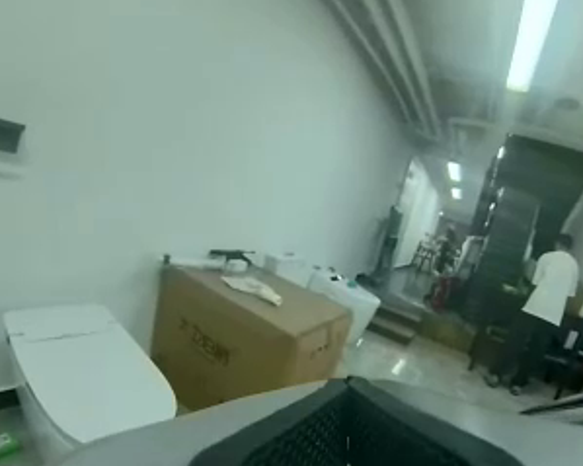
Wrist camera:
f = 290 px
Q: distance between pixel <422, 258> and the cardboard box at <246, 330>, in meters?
3.89 meters

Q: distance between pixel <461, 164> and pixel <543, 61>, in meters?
2.49 meters

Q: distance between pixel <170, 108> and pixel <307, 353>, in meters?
1.19 meters

